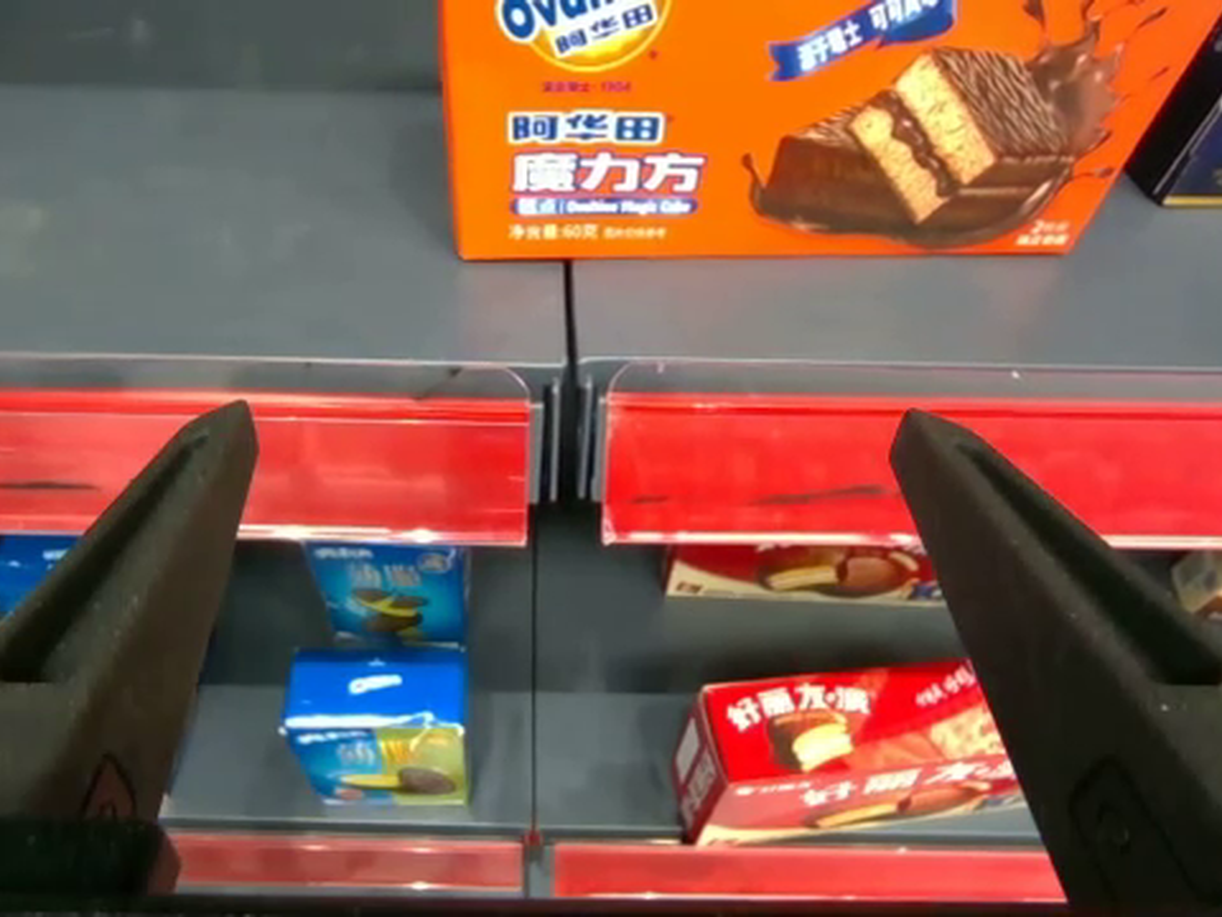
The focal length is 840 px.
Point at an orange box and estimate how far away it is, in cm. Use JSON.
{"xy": [673, 128], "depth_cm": 20.4}
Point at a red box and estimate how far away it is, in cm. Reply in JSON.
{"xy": [849, 750], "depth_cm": 45.3}
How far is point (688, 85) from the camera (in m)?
0.197
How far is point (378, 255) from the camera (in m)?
0.237
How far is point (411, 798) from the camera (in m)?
0.523
